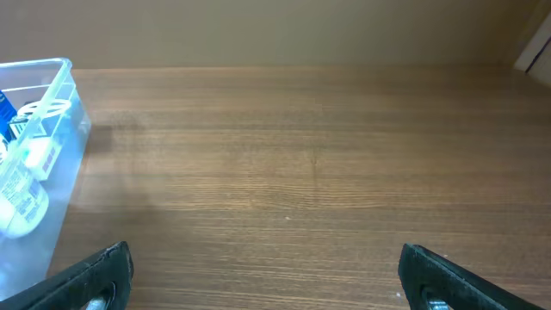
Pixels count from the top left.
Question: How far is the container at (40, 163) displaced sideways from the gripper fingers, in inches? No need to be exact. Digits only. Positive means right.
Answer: -9

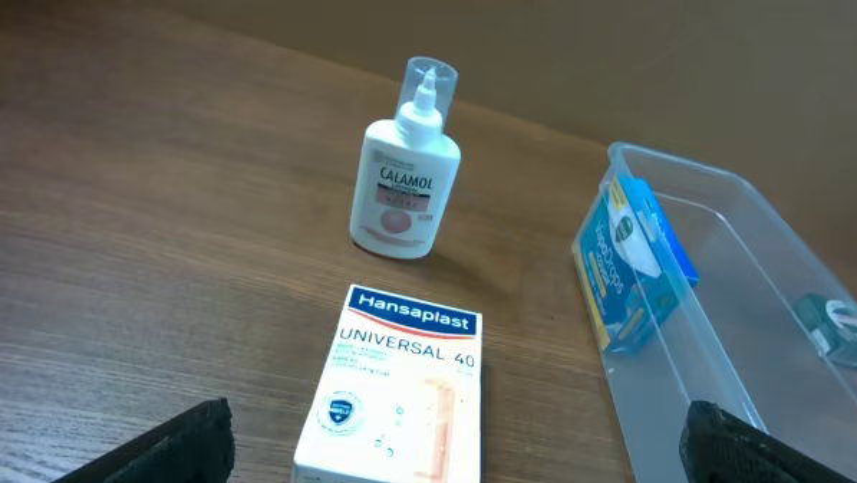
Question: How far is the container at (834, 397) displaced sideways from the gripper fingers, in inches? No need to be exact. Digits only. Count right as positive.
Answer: +9

